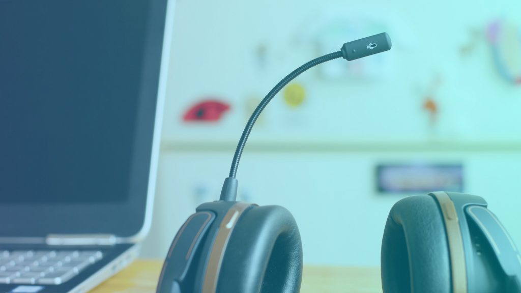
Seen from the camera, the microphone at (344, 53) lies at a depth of 36.3 cm.
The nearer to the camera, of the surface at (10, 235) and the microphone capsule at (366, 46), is the microphone capsule at (366, 46).
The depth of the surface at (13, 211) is 44.8 cm.
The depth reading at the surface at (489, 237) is 31.2 cm.
